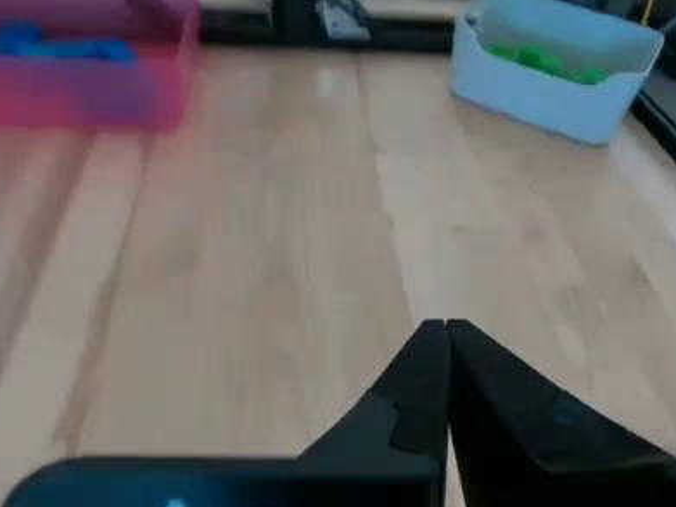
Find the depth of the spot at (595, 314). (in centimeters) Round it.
37 cm
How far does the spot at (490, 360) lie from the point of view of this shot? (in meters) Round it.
0.08 m
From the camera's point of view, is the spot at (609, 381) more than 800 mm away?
No
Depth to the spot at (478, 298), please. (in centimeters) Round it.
37 cm
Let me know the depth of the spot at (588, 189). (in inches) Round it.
19 in
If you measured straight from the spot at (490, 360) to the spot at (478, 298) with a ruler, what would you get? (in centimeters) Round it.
30 cm
